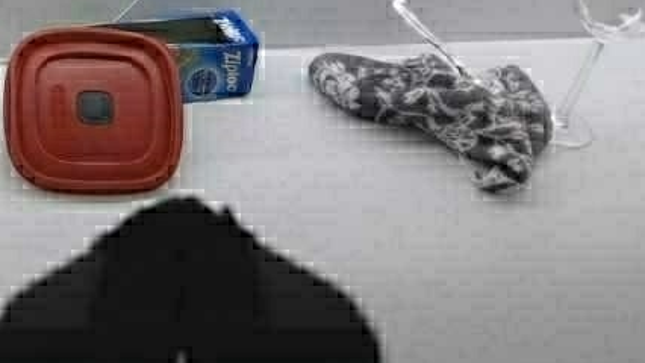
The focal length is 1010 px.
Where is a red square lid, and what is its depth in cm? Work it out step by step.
Position in the image: (93, 96)
Edges: (5, 110), (182, 110)
Span in pixels = 182 − 5 = 177 px
Actual span ≈ 13.8 cm
Distance = focal length × actual span ÷ span in pixels = 1010 × 13.8 ÷ 177 = 78.7 cm
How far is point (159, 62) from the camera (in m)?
0.811
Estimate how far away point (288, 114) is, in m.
0.881
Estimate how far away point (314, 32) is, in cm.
95.6
